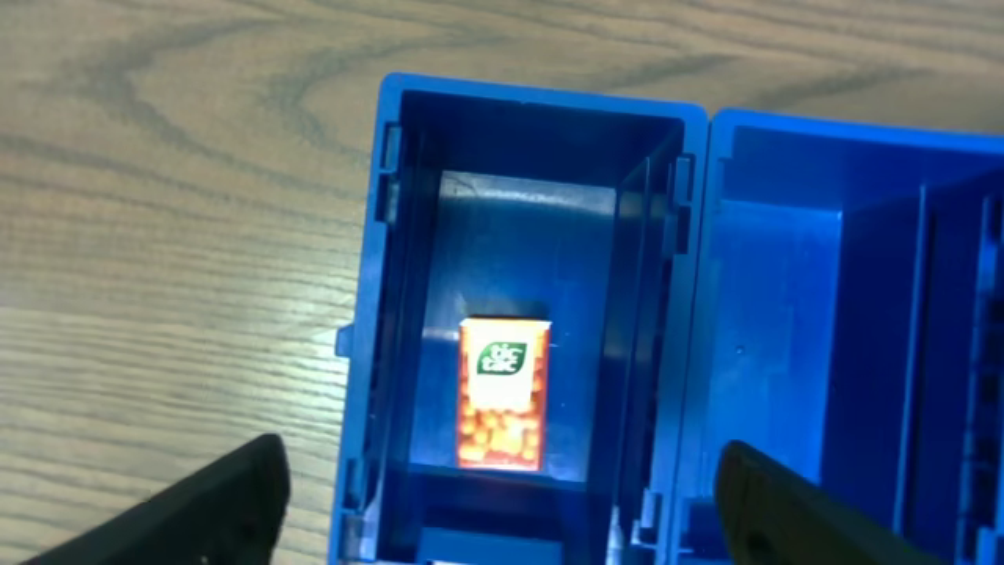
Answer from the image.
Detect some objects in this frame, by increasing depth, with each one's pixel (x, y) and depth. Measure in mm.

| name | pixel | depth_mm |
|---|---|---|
| orange tic tac box | [502, 361] | 194 |
| blue plastic bin | [827, 298] | 222 |

